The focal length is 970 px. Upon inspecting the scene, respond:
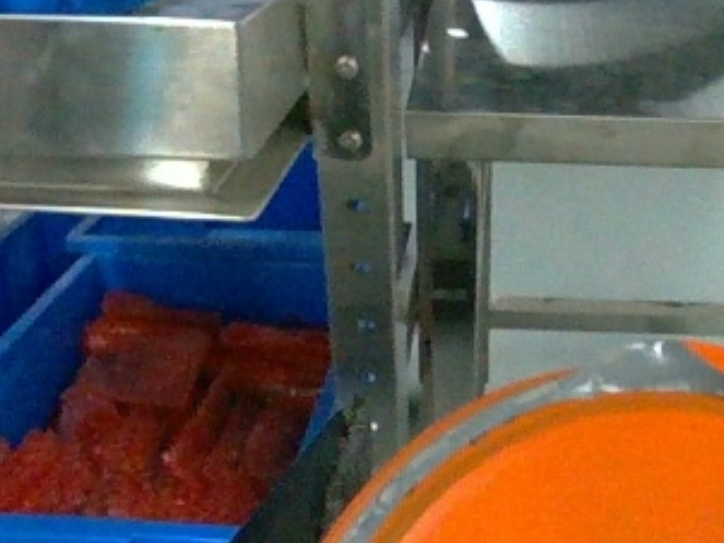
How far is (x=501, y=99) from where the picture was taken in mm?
697

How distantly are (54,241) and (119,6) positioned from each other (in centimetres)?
88.2

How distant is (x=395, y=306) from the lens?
0.687m

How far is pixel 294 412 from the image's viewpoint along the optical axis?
102.7cm

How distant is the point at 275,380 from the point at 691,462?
973 millimetres

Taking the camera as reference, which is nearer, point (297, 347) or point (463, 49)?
point (463, 49)

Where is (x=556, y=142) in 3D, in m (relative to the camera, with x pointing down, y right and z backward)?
(-0.092, 0.139, -0.676)

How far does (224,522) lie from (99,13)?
0.515 meters

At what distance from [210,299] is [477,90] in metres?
0.538

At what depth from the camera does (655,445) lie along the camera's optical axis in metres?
0.082

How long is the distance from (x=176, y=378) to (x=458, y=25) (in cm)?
47.5

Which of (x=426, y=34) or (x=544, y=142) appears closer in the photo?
(x=544, y=142)

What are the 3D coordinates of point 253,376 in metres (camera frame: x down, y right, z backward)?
(0.110, -0.113, -1.047)

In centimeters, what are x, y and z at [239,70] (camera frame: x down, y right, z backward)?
(-9.4, -5.7, -45.5)

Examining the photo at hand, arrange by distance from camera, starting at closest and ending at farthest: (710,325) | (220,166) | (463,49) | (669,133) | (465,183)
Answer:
(220,166) → (669,133) → (463,49) → (465,183) → (710,325)

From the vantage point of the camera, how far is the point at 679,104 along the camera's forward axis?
2.243 ft

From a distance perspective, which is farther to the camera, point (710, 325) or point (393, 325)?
point (710, 325)

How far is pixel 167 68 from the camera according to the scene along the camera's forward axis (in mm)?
455

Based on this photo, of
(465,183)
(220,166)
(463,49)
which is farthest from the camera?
(465,183)

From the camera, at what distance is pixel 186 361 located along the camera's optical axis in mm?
1058

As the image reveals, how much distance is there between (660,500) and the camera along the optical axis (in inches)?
3.23

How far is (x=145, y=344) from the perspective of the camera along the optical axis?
1094 mm

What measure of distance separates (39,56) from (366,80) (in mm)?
204
